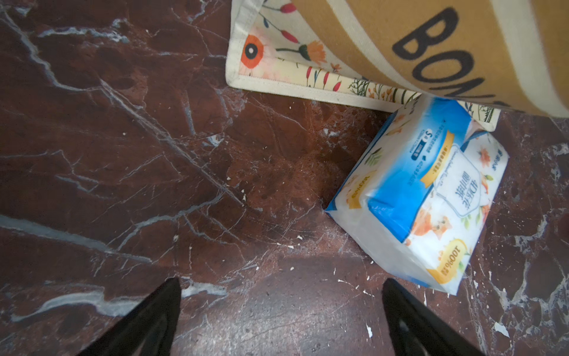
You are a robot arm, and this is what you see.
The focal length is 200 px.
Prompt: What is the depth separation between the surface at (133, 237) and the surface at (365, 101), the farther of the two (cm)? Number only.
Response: 7.5

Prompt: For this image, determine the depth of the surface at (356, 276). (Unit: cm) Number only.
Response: 19.3

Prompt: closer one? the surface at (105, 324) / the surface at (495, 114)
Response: surface at (105, 324)

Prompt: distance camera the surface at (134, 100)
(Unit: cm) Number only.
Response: 15.7

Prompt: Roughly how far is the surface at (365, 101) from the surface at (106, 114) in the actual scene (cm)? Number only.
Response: 23.7

